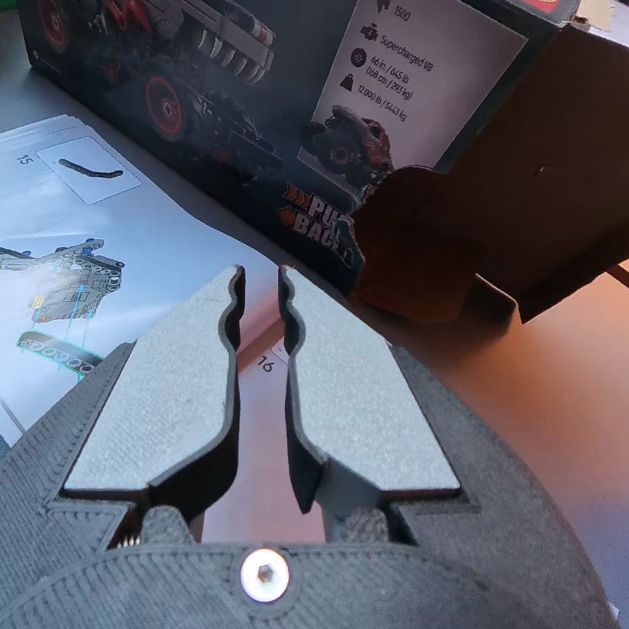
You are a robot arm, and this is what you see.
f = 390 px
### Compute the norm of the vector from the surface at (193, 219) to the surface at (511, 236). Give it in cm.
18 centimeters

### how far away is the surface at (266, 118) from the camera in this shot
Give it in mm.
182 millimeters

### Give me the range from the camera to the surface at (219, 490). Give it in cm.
7 centimeters

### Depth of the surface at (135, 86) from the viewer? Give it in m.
0.20 meters

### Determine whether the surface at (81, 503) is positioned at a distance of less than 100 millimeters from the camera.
Yes

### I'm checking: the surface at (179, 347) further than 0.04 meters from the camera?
Yes

